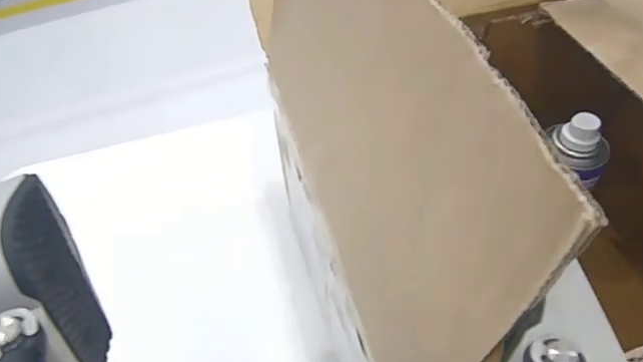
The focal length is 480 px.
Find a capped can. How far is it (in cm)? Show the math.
Pixel: (580, 146)
Endpoints: (569, 121), (601, 175)
Size in the image = sqrt((601 - 569)^2 + (175 - 121)^2) = 63 px
Actual size: about 4.1 cm
Depth = focal length * actual size / size in the image = 480 * 4.1 / 63 = 31.2 cm
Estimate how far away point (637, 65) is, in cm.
27.0
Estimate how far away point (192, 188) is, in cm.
45.9
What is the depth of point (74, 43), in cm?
178.0
